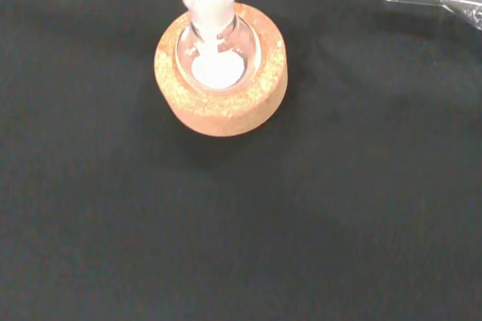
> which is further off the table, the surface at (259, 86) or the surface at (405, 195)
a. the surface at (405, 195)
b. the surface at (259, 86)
b
